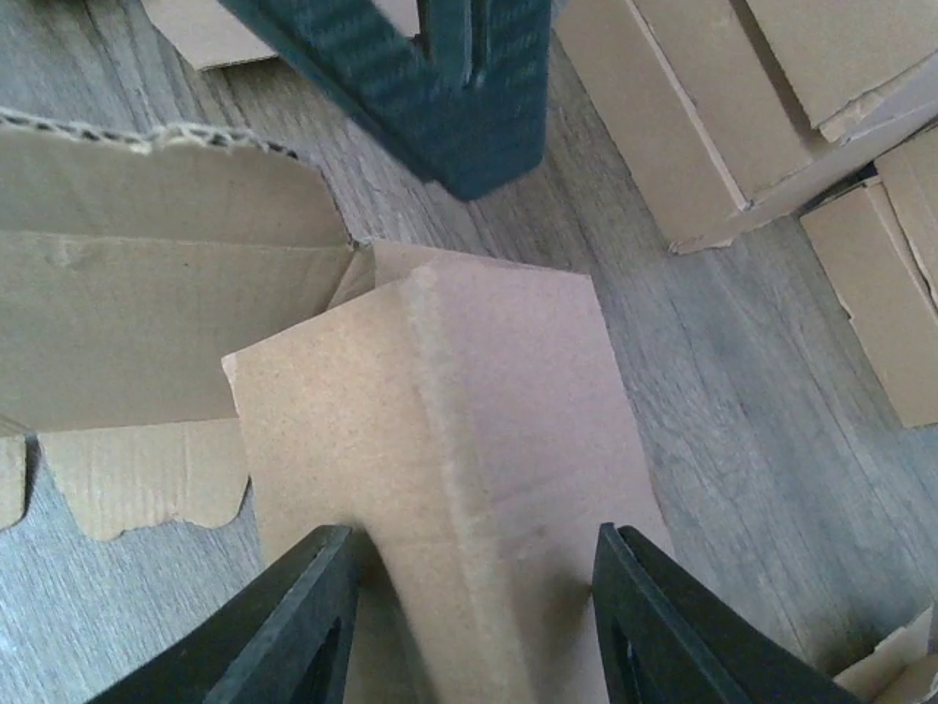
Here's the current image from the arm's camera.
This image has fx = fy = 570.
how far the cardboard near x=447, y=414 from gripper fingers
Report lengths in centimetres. About 2.8 centimeters.
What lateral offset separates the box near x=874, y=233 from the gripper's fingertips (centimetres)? Looks like 28.7 centimeters right.
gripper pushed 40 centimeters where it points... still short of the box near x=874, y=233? nope
